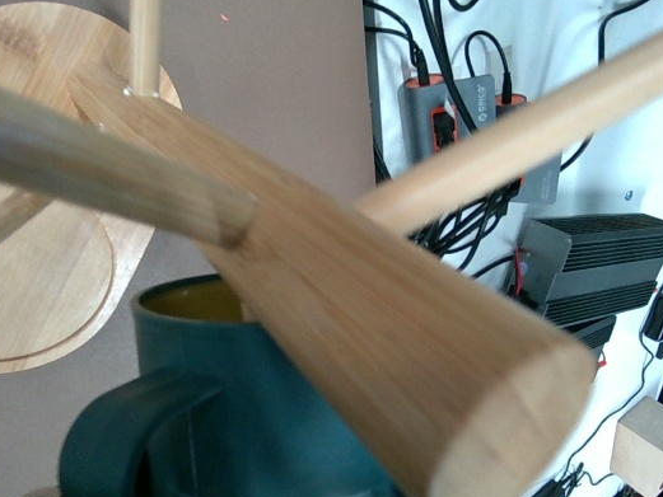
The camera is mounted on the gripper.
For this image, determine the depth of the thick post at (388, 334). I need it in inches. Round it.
2
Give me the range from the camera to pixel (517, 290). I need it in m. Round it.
0.56
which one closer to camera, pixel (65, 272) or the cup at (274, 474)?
cup at (274, 474)
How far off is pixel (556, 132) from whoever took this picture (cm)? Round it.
8
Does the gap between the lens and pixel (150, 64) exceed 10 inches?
no
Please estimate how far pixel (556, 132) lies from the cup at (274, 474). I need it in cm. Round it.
8
